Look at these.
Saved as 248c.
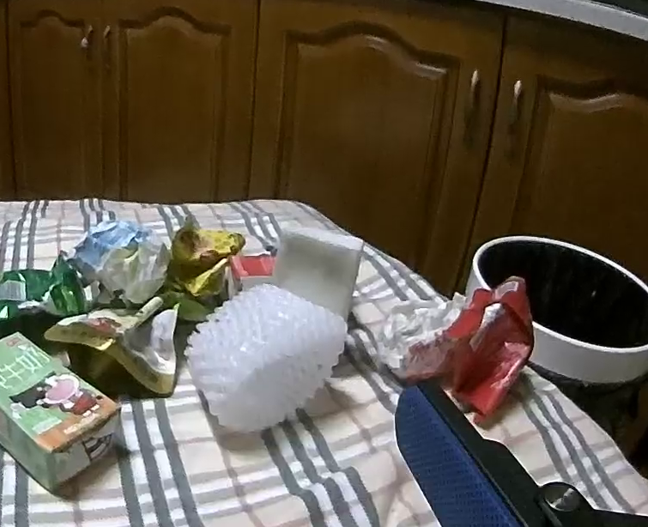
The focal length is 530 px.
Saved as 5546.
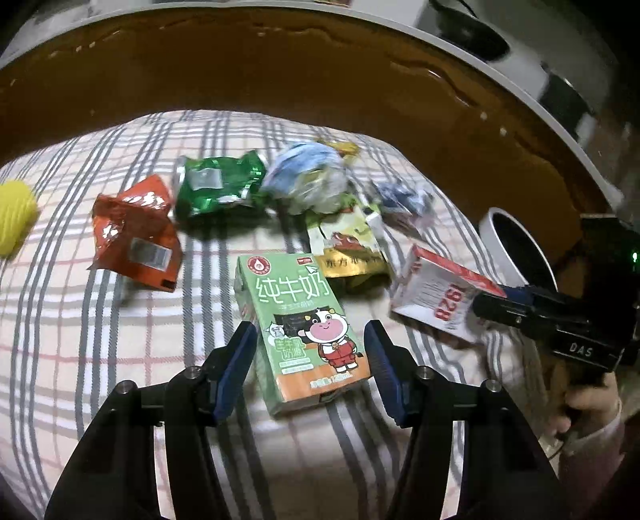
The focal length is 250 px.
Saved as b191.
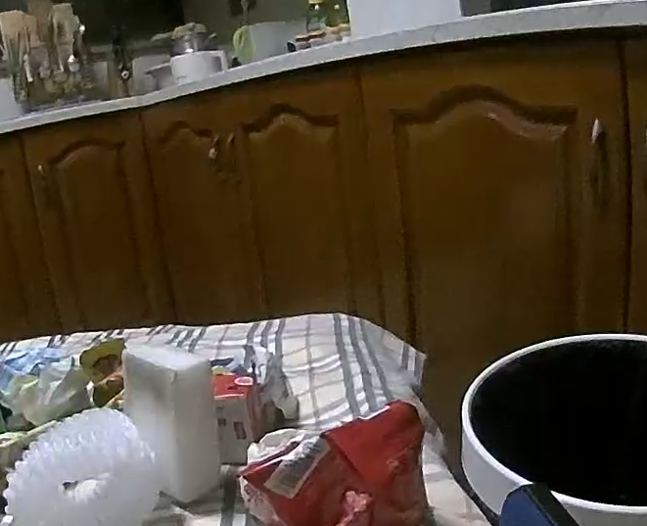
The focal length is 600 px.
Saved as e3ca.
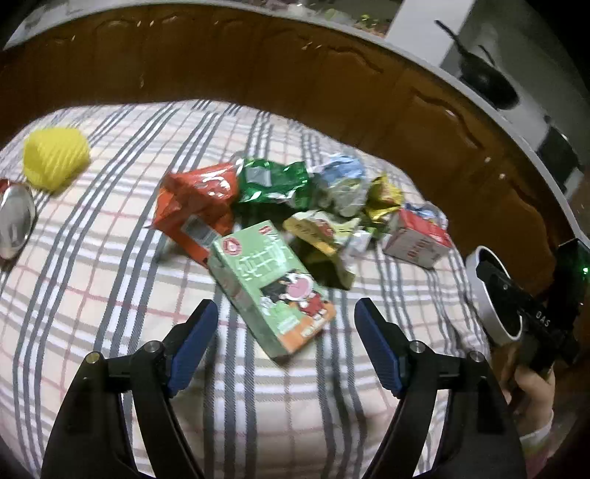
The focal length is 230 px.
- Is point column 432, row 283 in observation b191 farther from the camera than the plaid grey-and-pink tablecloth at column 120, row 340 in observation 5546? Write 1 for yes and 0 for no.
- 1
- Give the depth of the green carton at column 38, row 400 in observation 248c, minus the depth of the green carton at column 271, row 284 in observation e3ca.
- 84mm
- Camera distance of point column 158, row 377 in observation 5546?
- 111mm
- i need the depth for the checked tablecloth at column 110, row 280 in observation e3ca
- 131mm
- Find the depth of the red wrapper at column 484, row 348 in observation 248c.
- 299mm
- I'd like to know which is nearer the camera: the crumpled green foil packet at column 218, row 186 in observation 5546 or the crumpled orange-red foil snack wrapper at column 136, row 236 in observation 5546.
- the crumpled orange-red foil snack wrapper
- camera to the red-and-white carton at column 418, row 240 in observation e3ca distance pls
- 218mm
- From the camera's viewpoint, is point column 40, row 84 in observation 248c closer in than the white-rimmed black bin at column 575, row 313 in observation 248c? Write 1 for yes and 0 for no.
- 0
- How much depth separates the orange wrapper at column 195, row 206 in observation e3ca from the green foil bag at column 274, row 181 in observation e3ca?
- 58mm
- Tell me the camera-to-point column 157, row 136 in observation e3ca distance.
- 240mm
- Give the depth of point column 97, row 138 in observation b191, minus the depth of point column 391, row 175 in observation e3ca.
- 1212mm
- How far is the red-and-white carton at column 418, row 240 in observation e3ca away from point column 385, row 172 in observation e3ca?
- 189mm
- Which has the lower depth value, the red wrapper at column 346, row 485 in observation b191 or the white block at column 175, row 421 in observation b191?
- the red wrapper
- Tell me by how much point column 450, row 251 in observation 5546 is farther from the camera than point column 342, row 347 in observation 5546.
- 135mm
